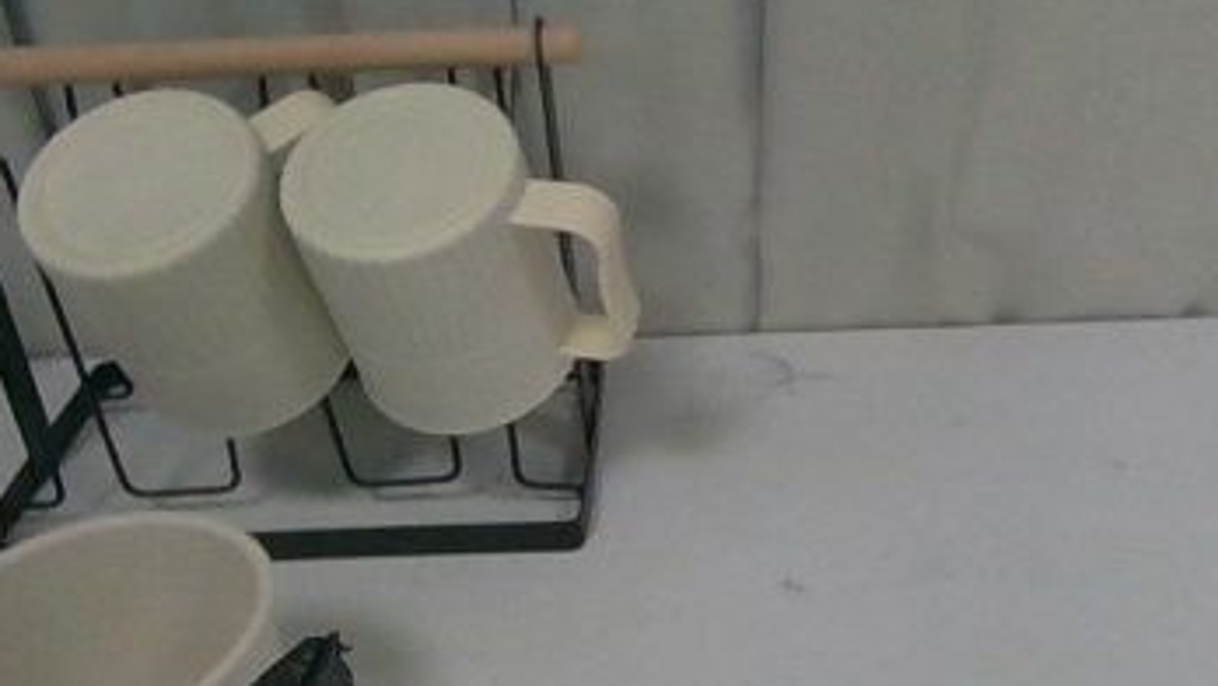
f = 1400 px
Operator: In this frame rotated by 180 degrees, is the white mug @ (418, 211) to the left or right of the cup @ (68, 663)? Answer in JSON.
Robot: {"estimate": "left"}
Operator: Scanning the image left to right, which of the cup @ (68, 663) or the white mug @ (418, 211) would the arm reach last? Answer in JSON.
Robot: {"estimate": "the white mug"}
